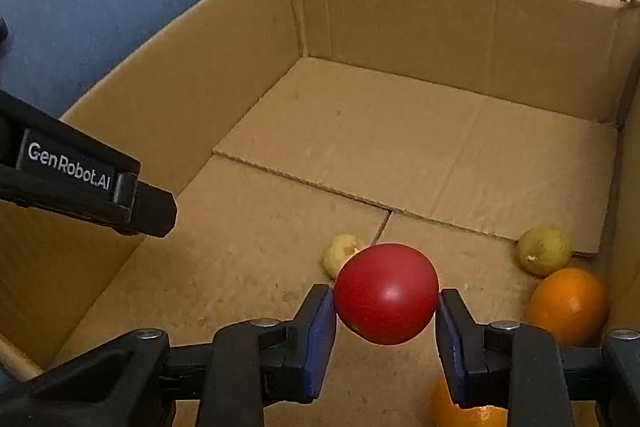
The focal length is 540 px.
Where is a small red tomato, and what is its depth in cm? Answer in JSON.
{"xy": [385, 292], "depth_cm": 13.1}
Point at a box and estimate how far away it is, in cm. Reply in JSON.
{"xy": [442, 109], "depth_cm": 38.8}
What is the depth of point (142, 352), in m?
0.083
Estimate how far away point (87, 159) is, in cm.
11.7
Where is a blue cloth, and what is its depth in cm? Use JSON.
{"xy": [88, 1], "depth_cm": 32.3}
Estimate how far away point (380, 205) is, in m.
0.326
